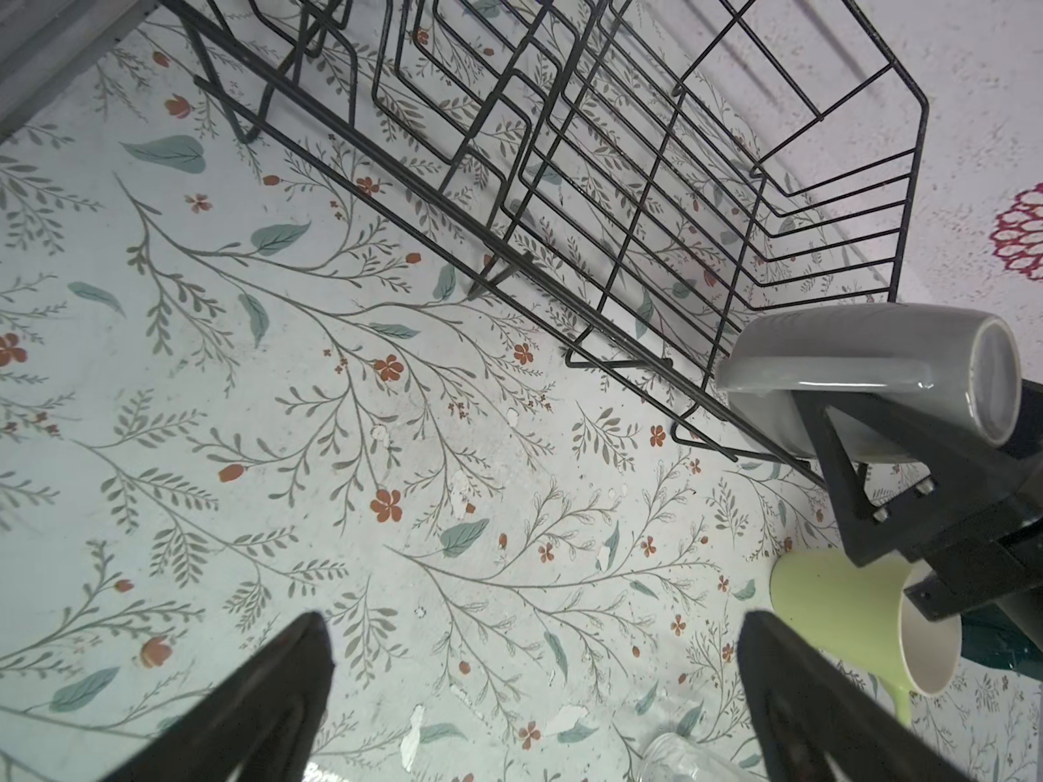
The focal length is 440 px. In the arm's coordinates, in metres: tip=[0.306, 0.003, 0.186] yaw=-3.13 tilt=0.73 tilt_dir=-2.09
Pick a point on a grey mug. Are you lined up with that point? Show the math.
Grey mug: pixel (865, 386)
Where the gripper would land if lowered vertically: (405, 524)
Gap right in the image ≈ 0.165 m
Gap up in the image ≈ 0.064 m
Image right, in the arm's axes = (cos(yaw), sin(yaw)) = (cos(-3.13), sin(-3.13)) = (-1.000, -0.012)
Image up, in the arm's axes = (-sin(yaw), cos(yaw)) = (0.012, -1.000)
Move = gap right · image right + gap up · image up = 0.165 · (-1.000, -0.012) + 0.064 · (0.012, -1.000) = (-0.164, -0.066) m
Target = tip + move = (0.306, 0.003) + (-0.164, -0.066) = (0.142, -0.063) m
Distance to move = √((-0.164)² + (-0.066)²) = 0.177 m
Lined up (within 0.02 m)? 0.177 ≥ 0.02, so no
